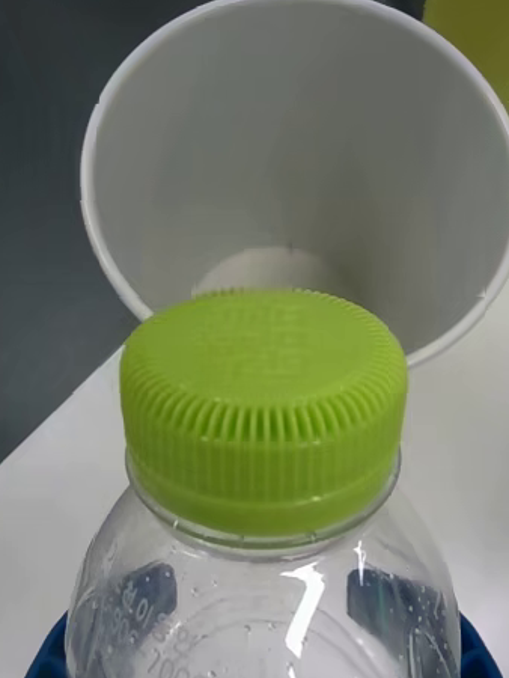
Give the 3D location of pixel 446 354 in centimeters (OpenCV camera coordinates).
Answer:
(16.2, 1.4, 49.8)

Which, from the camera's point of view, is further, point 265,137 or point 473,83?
point 265,137

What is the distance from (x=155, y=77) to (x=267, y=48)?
0.066m

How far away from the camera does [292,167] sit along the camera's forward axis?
1.398ft

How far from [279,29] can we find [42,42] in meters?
1.396

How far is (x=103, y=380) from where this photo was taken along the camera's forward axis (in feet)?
1.586

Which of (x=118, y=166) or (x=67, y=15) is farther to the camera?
(x=67, y=15)

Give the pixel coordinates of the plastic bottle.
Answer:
(261, 665)

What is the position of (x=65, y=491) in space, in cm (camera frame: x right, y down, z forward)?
(-14.7, 11.9, 45.4)

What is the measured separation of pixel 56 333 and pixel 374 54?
1.066 m

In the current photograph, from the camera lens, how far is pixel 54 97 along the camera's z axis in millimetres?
1454

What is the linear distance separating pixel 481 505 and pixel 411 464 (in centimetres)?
6.4

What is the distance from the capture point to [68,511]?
0.449 metres

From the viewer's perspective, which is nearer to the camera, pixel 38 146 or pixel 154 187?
pixel 154 187

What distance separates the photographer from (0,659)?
414 mm

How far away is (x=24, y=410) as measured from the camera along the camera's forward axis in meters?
1.215

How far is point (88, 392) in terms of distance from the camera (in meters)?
0.479

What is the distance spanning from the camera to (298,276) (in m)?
0.516
